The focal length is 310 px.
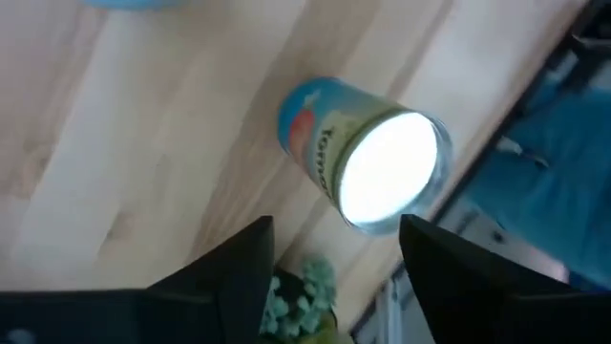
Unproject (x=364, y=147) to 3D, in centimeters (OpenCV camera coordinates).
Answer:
(2.5, -1.2, 13.9)

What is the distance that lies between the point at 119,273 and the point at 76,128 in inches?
4.37

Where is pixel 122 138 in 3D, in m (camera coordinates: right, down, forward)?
(-0.114, -0.023, 0.188)

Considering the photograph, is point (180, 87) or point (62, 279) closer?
point (180, 87)

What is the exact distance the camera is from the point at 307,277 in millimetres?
256

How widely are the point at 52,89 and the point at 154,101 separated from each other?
1.94 inches

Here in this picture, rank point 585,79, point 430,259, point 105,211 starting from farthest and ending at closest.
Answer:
point 585,79, point 105,211, point 430,259

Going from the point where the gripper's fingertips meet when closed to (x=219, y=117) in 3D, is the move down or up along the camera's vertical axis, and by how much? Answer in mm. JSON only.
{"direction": "up", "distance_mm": 58}

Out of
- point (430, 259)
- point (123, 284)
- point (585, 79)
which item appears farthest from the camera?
point (585, 79)

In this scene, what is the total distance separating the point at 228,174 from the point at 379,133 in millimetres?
127

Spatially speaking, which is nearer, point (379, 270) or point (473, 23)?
point (473, 23)

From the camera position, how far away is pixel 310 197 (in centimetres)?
26.4

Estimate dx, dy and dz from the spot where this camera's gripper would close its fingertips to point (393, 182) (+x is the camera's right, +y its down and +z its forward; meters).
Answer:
(0.033, -0.016, 0.046)

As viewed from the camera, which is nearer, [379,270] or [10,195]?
[10,195]

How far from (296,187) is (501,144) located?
0.24 m

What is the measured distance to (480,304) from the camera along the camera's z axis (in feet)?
0.21

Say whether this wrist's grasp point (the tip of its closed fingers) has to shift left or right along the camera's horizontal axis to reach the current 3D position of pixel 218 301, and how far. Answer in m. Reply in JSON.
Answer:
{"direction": "left", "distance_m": 0.027}

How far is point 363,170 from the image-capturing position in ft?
0.47

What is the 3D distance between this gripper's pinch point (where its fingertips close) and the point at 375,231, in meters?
0.06

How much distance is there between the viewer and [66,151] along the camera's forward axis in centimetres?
17.9

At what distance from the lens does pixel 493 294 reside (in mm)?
60

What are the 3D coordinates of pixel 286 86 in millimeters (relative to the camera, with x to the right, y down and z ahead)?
(-15, -62, 215)

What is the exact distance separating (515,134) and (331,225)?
0.22 m

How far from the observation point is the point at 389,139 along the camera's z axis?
142mm

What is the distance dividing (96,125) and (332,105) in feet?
0.45

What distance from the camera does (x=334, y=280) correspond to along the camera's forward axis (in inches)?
12.50

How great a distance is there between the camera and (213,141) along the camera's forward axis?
0.692 feet
